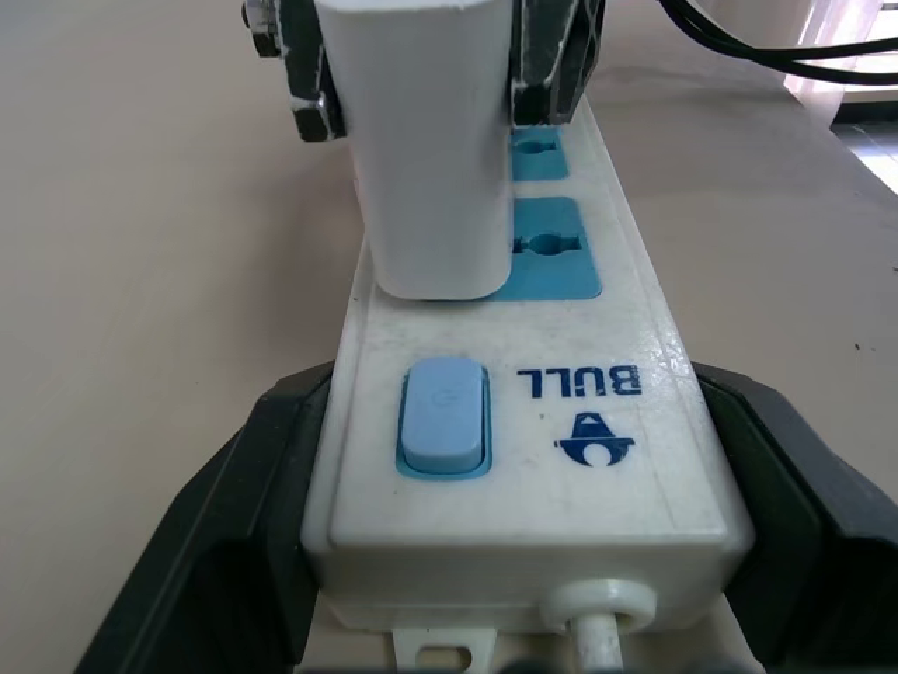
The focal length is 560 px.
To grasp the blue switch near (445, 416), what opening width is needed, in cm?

roughly 1.2 centimeters

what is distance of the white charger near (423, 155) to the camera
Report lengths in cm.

roughly 7.4 centimeters

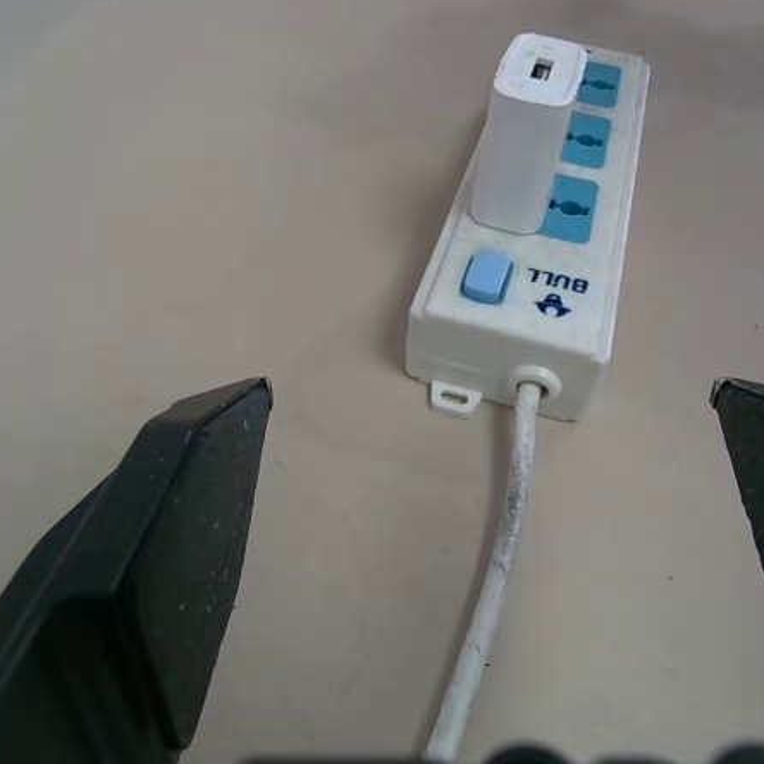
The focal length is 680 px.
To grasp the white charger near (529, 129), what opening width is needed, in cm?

roughly 2.2 centimeters

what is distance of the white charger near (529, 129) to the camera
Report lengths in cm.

roughly 18.0 centimeters

